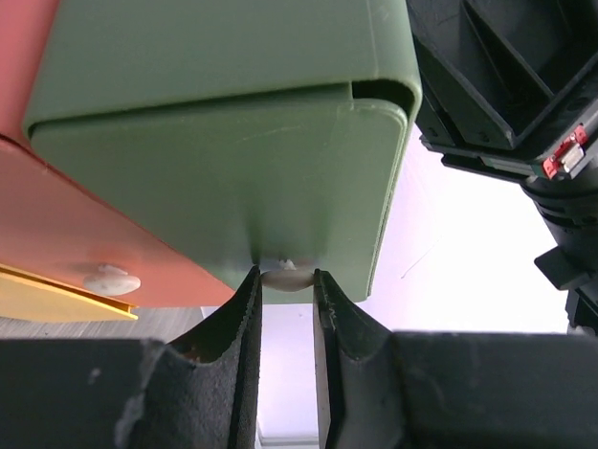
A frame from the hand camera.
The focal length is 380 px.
Input: Please verify whether the lens is less than 30 cm from the yellow drawer near (50, 299). (Y/N)
Output: Y
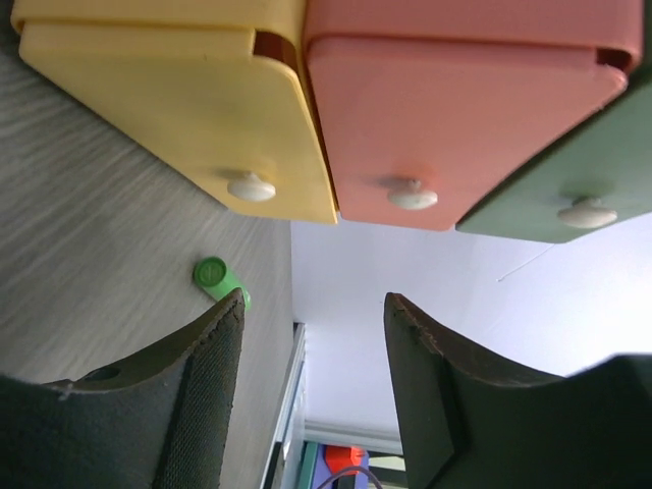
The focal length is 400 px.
Input: Please verify whether the lens is less than 7.4 cm from the orange knob near (412, 194). (Y/N)
Output: N
